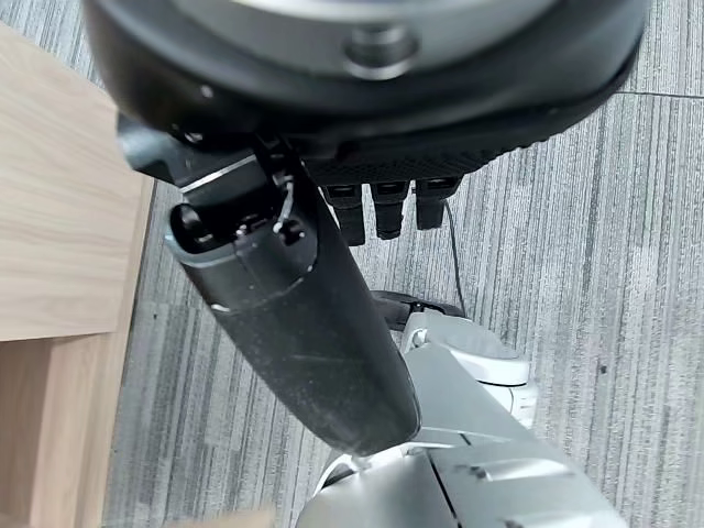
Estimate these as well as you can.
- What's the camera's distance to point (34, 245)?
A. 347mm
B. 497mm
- B. 497mm
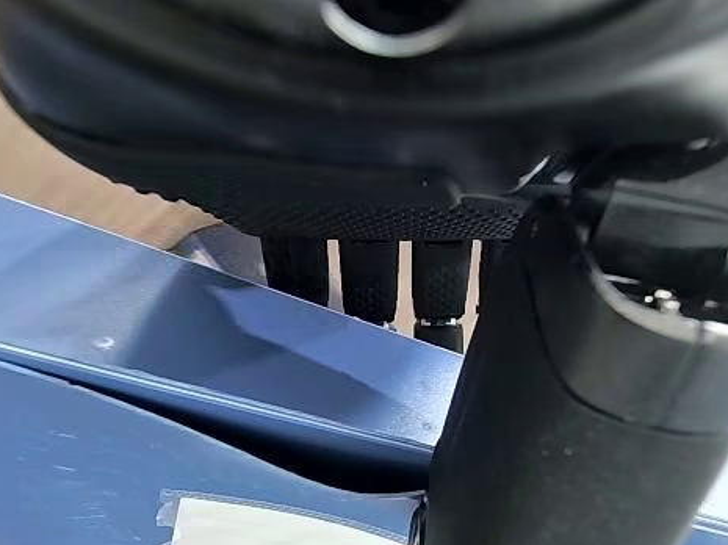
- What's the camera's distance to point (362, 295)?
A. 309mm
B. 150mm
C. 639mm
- B. 150mm
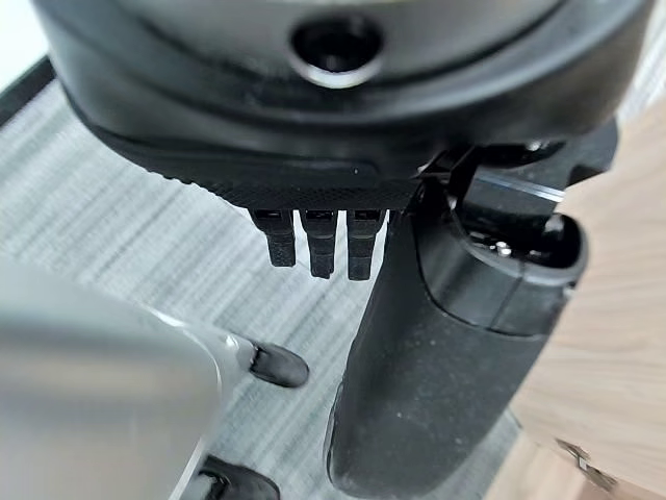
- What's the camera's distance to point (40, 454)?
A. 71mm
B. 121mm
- B. 121mm
